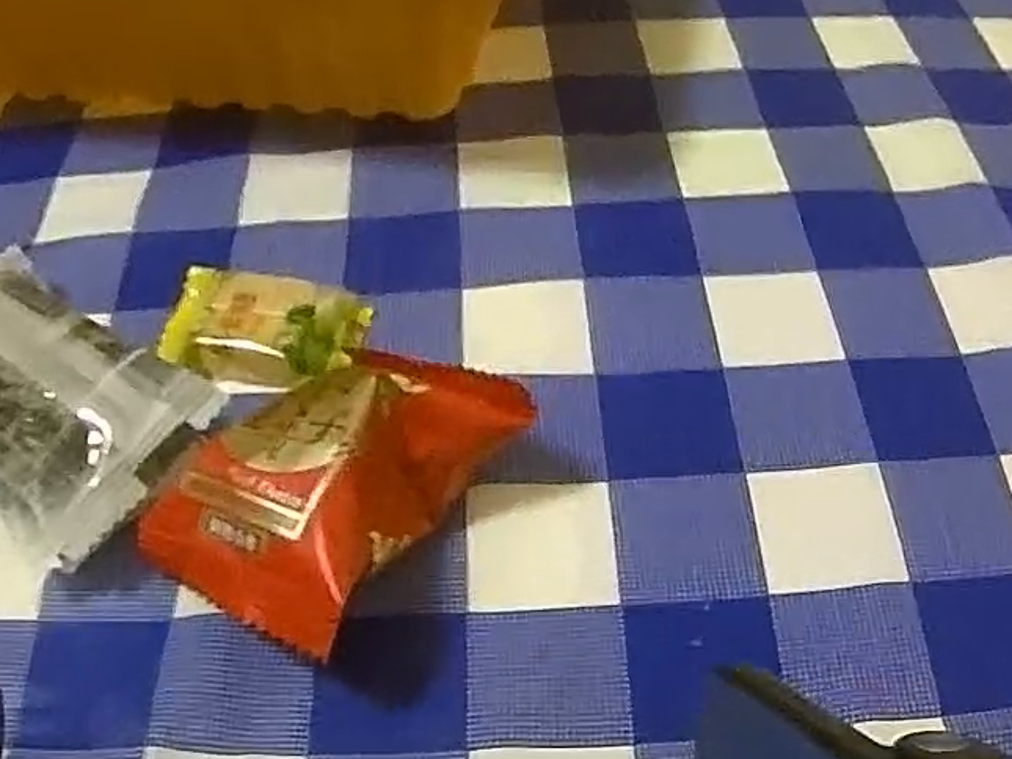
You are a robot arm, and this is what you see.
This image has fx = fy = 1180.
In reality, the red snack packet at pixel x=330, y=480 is 3.6 cm wide.
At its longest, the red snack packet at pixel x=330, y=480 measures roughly 5.8 cm.
